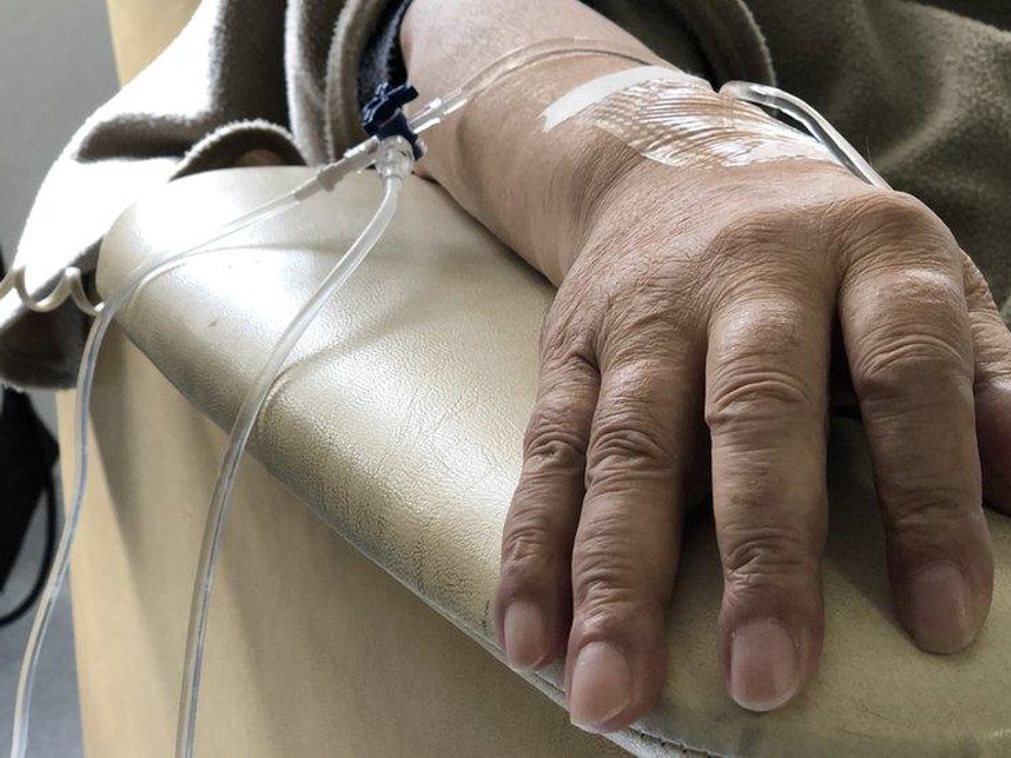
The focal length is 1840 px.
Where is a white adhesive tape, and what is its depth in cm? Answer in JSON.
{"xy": [609, 89], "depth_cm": 46.2}
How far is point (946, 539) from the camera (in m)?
0.335
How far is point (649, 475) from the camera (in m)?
0.350
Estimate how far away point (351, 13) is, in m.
0.545
